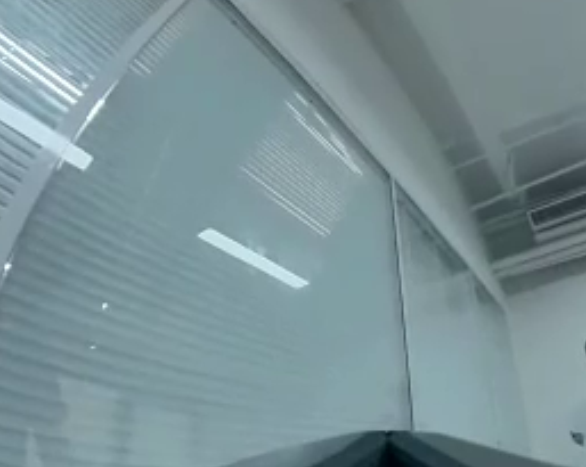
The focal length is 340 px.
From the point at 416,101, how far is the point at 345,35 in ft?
3.381

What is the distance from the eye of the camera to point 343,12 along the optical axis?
2.110 metres

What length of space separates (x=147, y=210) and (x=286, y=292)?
0.367m

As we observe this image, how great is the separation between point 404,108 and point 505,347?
2.177 meters

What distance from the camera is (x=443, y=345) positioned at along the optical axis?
1441 mm

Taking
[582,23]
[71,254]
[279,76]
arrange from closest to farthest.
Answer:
[71,254] → [279,76] → [582,23]

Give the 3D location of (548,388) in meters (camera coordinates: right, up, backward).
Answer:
(2.212, -1.394, -2.319)

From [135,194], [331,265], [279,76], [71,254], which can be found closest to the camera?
[71,254]

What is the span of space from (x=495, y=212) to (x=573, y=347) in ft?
5.402

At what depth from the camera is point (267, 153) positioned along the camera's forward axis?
99.0cm

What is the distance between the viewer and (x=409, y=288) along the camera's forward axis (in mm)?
1365

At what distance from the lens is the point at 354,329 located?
0.981m

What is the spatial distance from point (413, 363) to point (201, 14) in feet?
4.481

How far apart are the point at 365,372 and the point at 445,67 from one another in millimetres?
2277

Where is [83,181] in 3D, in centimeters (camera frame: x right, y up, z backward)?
(-35.0, 8.8, -55.6)

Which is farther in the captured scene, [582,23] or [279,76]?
[582,23]

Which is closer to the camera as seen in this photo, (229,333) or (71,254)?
(71,254)

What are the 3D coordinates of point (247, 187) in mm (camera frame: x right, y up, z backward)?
(-114, 113, -868)

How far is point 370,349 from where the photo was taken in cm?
99.8

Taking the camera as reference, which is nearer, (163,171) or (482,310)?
(163,171)

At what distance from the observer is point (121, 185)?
61.3cm

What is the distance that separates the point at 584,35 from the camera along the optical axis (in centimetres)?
175.1

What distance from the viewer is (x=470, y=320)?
1.916 meters
